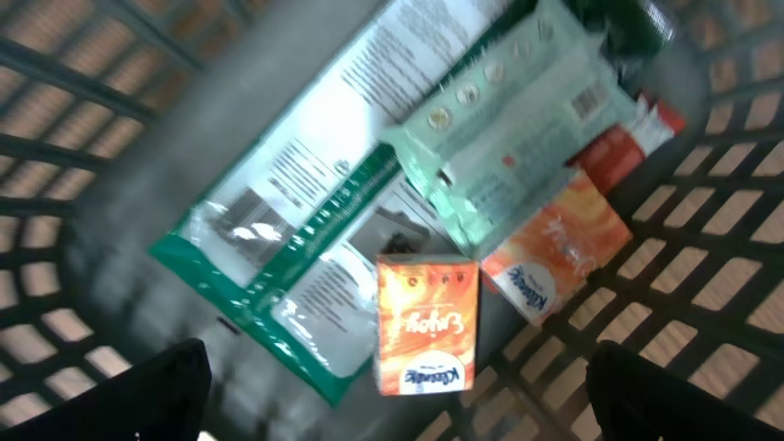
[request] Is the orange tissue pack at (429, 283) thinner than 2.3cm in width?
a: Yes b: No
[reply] b
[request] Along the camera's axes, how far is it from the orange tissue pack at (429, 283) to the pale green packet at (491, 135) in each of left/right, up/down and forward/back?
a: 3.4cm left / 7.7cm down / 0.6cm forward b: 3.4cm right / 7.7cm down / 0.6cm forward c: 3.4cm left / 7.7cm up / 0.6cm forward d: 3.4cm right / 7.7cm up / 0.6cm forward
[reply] d
